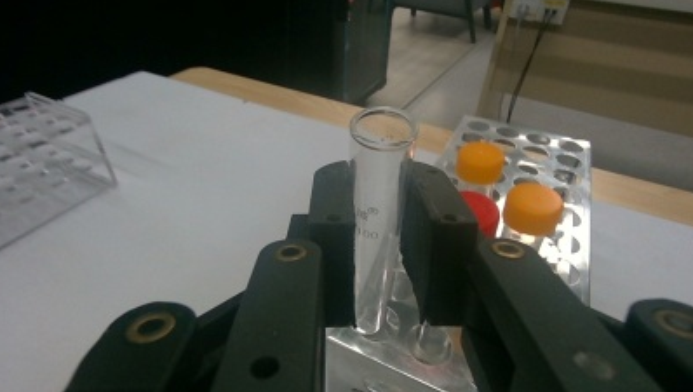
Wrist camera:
Estimate the distance from the camera to the spot at column 194, row 211. (Unit: cm) Number only.
32.8
Estimate the distance from the camera to the spot at column 615, row 81. (Unit: cm) Number only.
120.4
Estimate the distance from the camera to the spot at column 666, row 251. (Unit: cm) Number only.
30.9
Estimate the distance from the camera to the spot at column 594, row 131. (Unit: cm) Number only.
190.0
Estimate the distance from the camera to the spot at column 507, row 141. (Unit: cm) Number only.
29.4
Estimate the distance from the camera to the spot at column 514, row 86. (Unit: cm) Number only.
139.2
